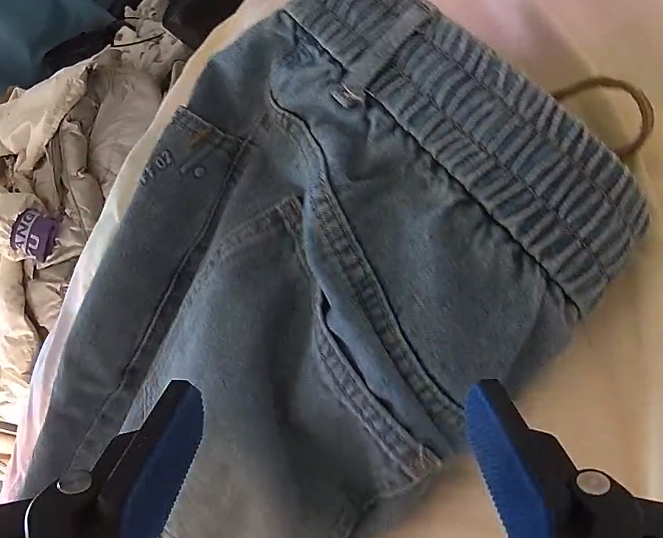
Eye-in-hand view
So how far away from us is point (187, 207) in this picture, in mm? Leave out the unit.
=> 227
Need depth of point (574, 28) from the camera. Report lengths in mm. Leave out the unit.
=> 189
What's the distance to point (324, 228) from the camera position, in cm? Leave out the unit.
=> 18.2
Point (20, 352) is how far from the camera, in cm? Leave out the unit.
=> 80.8
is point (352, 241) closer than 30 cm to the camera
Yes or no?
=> Yes
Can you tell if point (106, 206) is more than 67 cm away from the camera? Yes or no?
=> No
